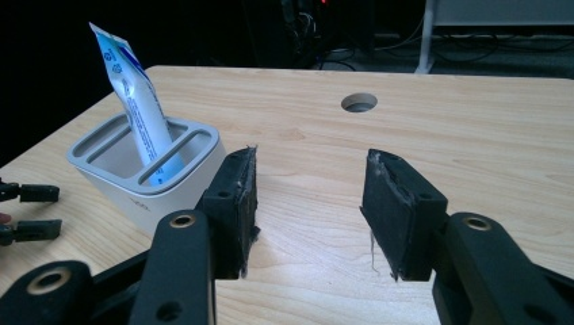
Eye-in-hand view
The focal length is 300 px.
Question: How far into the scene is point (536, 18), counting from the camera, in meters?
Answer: Roughly 1.167 meters.

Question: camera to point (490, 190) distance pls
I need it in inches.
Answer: Roughly 10.6 inches.

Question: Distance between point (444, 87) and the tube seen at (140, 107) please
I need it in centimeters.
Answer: Roughly 37.0 centimeters.

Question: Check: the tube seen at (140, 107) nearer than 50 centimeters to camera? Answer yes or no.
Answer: Yes.

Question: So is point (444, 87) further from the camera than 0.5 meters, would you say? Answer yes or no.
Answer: No.

